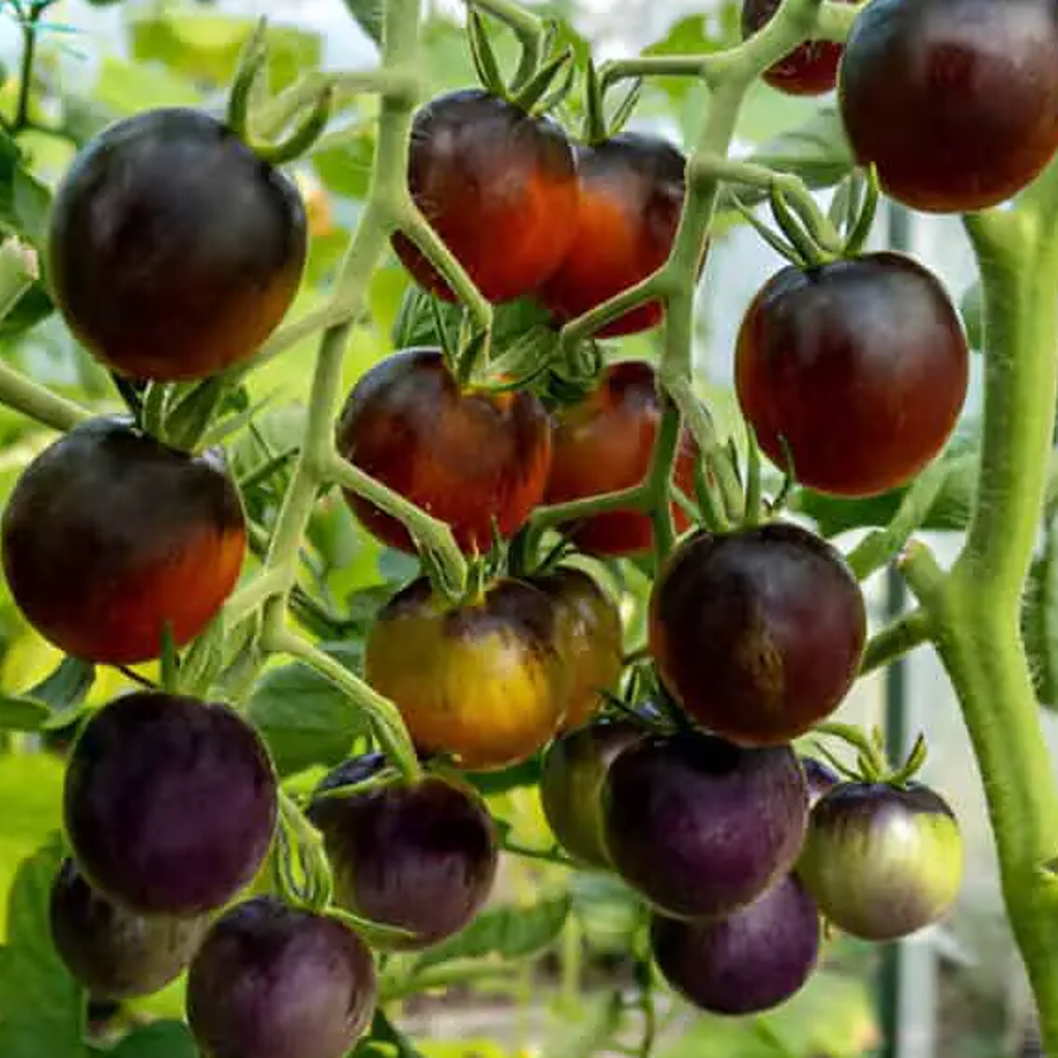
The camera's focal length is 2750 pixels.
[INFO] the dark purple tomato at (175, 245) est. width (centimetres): 4.3
